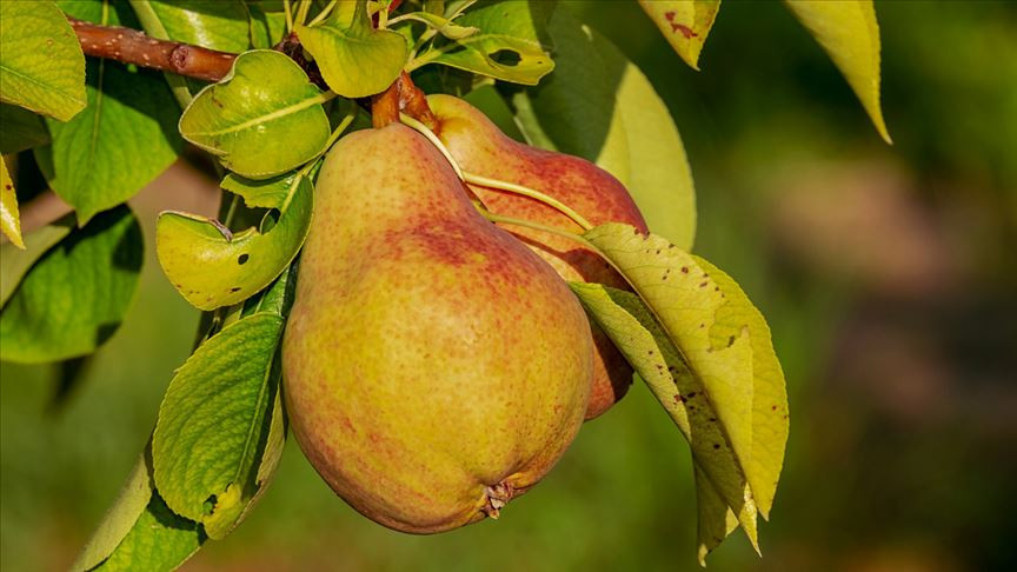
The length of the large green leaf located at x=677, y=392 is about 8.6 cm.
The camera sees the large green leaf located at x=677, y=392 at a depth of 48.3 cm.
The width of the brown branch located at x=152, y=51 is 0.7 cm.
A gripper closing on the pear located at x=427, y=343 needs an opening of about 6.8 cm.
